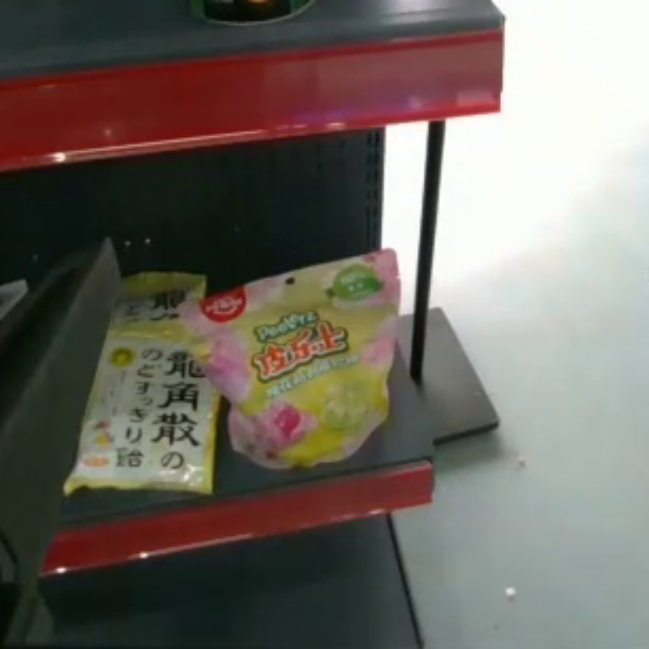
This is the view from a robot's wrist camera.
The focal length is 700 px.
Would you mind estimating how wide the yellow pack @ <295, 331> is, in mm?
151 mm
